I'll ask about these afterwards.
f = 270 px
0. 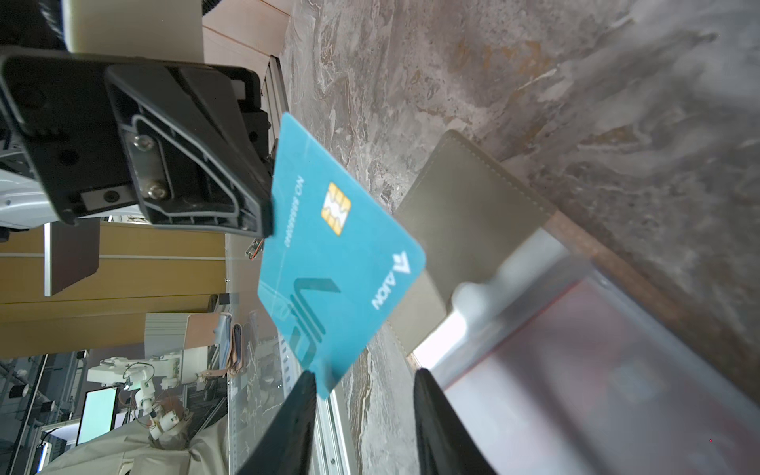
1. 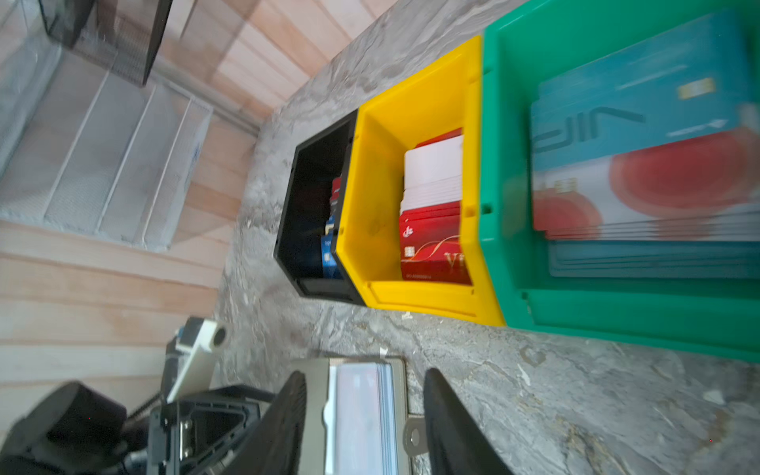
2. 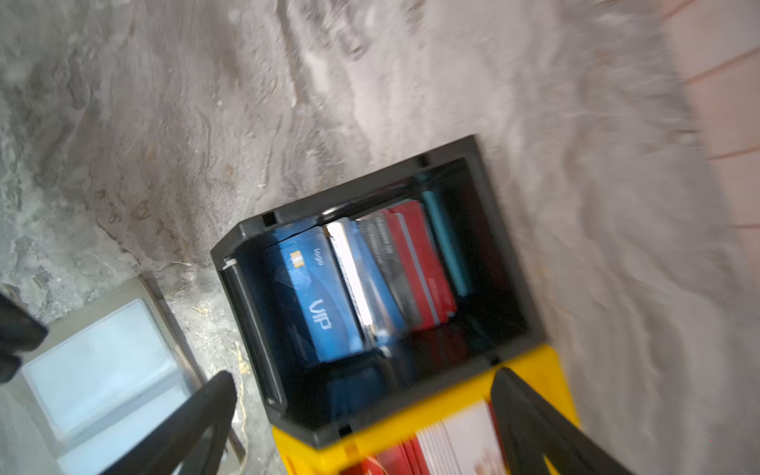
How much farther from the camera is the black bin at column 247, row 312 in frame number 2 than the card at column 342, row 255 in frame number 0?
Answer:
0.106 m
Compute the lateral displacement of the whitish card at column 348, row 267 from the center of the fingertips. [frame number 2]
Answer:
left 0.009 m
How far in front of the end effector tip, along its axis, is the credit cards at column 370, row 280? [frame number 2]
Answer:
0.106 m
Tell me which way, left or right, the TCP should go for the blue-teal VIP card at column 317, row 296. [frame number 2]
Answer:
left
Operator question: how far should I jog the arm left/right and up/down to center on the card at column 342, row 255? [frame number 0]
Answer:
left 0.005 m / up 0.050 m
